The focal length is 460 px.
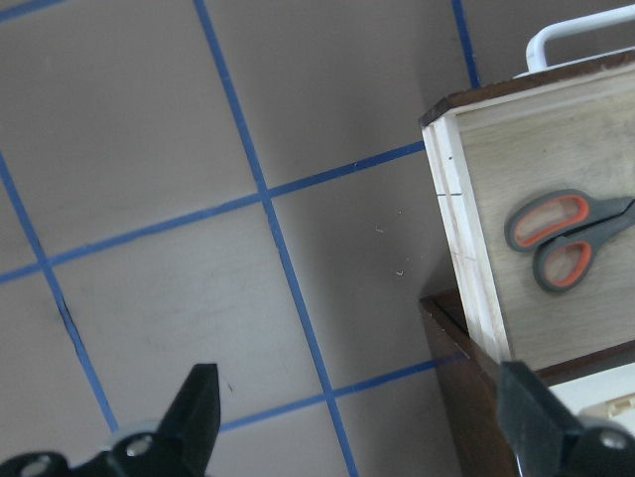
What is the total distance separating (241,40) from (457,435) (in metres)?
0.47

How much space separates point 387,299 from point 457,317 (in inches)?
3.28

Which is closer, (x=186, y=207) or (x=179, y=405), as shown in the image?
(x=179, y=405)

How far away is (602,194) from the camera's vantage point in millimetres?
379

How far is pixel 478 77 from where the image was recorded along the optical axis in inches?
18.77

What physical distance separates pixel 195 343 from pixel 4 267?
216mm

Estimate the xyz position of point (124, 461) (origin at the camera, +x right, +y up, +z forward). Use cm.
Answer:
(-4.1, -4.7, 9.6)

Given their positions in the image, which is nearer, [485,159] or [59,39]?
[485,159]

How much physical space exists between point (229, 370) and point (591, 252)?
372 millimetres

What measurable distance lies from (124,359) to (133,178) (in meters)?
0.20

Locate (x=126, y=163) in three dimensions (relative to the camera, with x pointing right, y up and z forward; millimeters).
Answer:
(-203, 77, 476)

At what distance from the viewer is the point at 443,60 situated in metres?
0.47

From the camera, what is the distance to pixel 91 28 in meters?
0.46

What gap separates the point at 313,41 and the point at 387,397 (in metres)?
0.39

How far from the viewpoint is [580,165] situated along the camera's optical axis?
375 mm

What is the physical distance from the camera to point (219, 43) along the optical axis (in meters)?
0.46

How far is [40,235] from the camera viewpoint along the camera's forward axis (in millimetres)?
480

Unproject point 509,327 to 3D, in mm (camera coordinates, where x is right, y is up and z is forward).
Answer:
(156, -75, 382)

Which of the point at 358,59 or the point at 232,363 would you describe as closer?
the point at 358,59

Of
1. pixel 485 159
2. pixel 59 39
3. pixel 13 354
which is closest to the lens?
pixel 485 159

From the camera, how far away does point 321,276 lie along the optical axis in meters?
0.50

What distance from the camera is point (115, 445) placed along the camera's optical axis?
10.1cm

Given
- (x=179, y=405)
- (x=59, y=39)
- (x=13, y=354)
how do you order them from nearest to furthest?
(x=179, y=405)
(x=59, y=39)
(x=13, y=354)
